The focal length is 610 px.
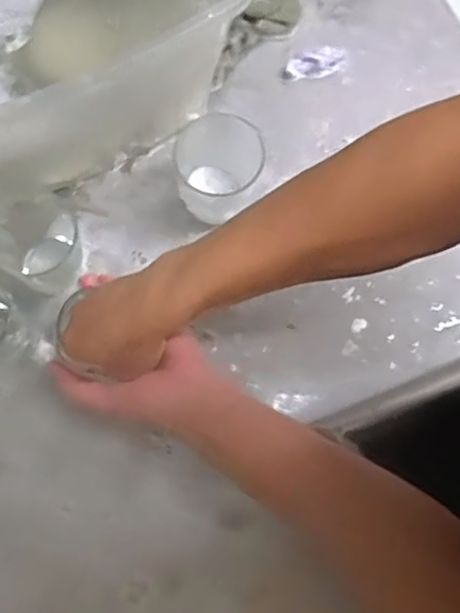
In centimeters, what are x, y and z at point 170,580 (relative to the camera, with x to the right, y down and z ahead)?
(-5.3, 24.2, 52.9)

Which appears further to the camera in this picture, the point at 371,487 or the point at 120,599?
the point at 120,599

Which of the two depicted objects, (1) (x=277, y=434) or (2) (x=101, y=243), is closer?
(1) (x=277, y=434)

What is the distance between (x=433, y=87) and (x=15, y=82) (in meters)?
0.43

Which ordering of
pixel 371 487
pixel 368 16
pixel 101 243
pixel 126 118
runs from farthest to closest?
pixel 368 16 > pixel 101 243 > pixel 126 118 > pixel 371 487

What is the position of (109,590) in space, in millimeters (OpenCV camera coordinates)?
(-107, 251, 522)

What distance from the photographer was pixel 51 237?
1.888 feet

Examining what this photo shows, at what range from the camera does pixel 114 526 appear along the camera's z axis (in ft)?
1.76

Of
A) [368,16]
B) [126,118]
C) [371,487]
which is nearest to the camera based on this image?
[371,487]

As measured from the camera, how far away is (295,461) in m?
0.43

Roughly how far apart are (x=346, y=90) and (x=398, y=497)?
434 mm

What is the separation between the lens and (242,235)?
0.38 meters

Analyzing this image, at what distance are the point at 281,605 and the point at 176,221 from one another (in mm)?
369

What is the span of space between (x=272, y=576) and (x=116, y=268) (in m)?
0.32

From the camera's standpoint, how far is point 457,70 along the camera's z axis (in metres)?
0.67

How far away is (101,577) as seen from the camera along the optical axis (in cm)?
52.4

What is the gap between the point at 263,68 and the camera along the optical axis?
65.5 centimetres

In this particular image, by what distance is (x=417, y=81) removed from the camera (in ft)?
2.19

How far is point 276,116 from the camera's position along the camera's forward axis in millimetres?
644

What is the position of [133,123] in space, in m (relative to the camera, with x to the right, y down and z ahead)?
(-0.087, -0.161, 0.533)

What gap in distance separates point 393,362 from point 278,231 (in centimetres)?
26.9

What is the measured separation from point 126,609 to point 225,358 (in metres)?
0.24

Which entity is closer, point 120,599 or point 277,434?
point 277,434
